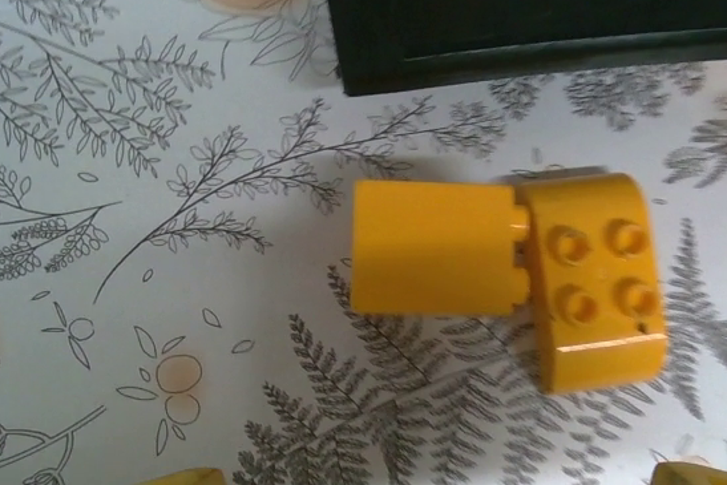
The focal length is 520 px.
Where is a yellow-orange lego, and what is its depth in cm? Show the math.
Pixel: (600, 319)
Edges: (582, 178), (607, 385)
Size in the image = √((607 - 582)² + (385 - 178)²) = 209 px
Real size ≈ 5.7 cm
Distance = focal length × real size / size in the image = 520 × 5.7 / 209 = 14.2 cm
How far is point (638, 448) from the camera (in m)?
0.15
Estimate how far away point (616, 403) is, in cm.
15.5
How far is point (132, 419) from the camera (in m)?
0.15
